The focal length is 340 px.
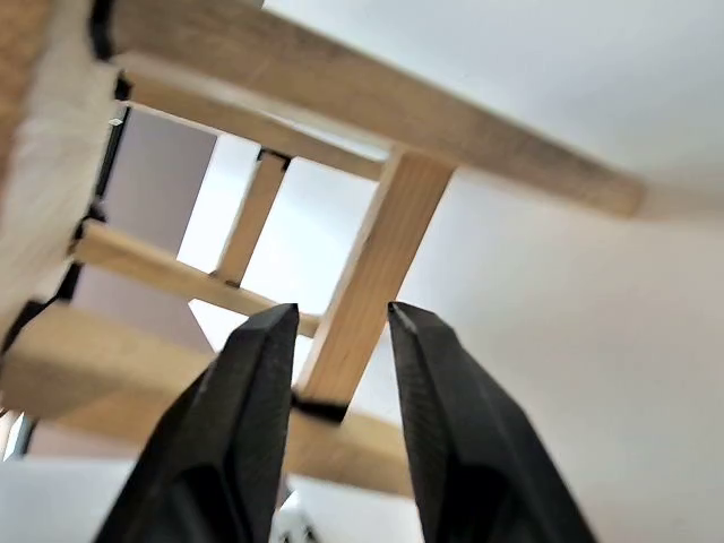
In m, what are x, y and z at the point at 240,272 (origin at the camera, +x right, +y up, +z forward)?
(-0.083, 0.014, 0.244)

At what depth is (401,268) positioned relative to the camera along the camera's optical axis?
104 millimetres

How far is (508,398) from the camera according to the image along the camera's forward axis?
0.205 ft

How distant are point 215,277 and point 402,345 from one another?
0.191 meters

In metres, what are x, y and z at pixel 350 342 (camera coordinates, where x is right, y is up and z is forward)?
(-0.002, -0.016, 0.108)

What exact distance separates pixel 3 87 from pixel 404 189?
0.291 ft

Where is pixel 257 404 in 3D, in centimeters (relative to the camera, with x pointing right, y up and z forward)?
(-1.8, -2.1, 6.4)

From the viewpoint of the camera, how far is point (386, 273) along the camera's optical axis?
0.340ft

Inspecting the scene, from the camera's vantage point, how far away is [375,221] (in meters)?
0.096

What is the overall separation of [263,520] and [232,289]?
0.628ft

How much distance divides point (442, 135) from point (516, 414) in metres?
0.065

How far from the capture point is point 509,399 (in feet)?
0.204

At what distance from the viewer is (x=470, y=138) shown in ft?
0.286

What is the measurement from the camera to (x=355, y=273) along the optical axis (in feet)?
0.332

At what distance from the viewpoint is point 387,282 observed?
10.5 centimetres

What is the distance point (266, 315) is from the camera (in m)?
0.084

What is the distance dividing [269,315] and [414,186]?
52 mm
